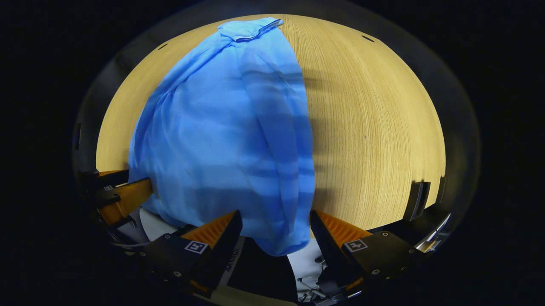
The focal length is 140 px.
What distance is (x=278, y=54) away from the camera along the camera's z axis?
0.482 ft

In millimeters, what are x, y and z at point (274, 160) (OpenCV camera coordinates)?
(1, 4, 125)

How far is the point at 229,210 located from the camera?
131 mm

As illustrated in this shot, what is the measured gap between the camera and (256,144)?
13.0cm

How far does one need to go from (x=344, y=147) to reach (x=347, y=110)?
0.05 m

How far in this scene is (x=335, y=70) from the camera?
147 millimetres

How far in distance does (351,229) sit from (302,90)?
16.7 cm

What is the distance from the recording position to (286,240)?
12.0cm

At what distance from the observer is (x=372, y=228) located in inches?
4.62

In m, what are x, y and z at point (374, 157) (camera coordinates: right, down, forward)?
(0.121, 0.002, 0.129)

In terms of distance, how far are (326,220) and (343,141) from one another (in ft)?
0.31

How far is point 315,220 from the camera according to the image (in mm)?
118

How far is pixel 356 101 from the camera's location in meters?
0.14

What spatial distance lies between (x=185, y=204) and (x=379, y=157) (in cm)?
24.6

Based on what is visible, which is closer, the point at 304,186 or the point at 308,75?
the point at 304,186

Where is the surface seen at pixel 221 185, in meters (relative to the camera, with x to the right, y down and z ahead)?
(-0.054, 0.034, 0.131)

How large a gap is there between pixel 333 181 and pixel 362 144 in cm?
6.1

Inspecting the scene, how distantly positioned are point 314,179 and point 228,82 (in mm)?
162

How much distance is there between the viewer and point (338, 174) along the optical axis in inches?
5.04
